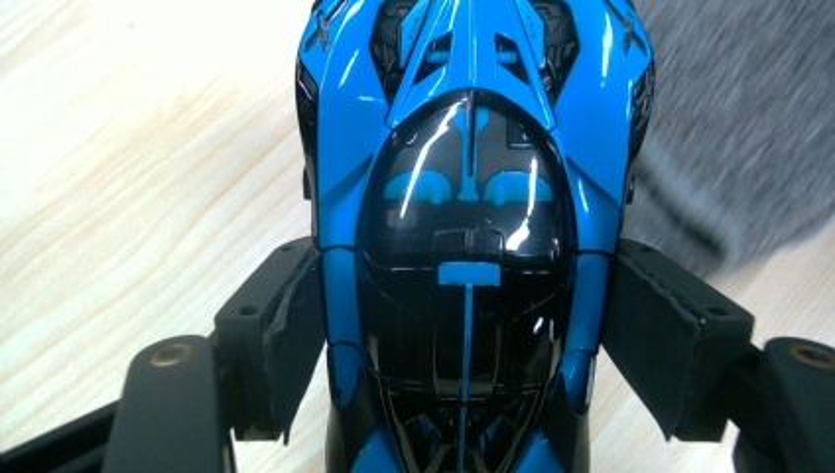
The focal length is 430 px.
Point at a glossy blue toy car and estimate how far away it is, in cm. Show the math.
Location: (473, 101)
Edge pixels: (314, 235), (617, 235)
Span in the image = 617 - 314 = 303 px
Physical span: about 5.8 cm
Distance = focal length * physical span / span in the image = 430 * 5.8 / 303 = 8.2 cm
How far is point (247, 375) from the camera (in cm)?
6.4
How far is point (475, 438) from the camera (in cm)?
8.1
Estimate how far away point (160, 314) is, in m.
0.17
